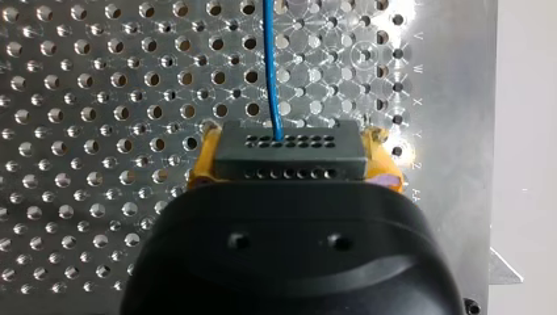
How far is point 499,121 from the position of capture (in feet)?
0.853

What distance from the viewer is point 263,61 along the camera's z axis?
241 mm

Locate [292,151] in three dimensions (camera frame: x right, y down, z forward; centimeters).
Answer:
(0.4, -0.3, 10.7)

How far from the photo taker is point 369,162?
4.41 inches

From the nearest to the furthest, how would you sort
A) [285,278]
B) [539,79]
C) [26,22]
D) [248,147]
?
[285,278] < [248,147] < [26,22] < [539,79]

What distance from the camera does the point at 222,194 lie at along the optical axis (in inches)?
3.26

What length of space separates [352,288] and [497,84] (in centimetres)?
24.2

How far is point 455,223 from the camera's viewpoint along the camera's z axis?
0.257m

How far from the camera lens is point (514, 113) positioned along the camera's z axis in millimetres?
260

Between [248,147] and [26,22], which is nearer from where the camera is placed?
[248,147]

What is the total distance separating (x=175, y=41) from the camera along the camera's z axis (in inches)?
9.38

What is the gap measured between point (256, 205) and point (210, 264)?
0.056 feet

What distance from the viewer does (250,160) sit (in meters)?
0.104

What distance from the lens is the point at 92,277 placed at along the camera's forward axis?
10.02 inches

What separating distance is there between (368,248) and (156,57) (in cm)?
20.7

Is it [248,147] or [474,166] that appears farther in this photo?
[474,166]

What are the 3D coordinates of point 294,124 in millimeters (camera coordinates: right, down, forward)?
(11, -24, 247)

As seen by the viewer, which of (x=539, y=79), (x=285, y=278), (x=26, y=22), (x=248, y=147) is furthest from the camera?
(x=539, y=79)

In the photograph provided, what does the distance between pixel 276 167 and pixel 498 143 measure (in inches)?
8.53

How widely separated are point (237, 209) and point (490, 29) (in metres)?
0.234

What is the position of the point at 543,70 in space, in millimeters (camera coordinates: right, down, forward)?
(172, -59, 256)

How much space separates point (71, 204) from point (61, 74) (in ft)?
0.263

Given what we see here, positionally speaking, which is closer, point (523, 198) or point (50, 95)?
point (50, 95)
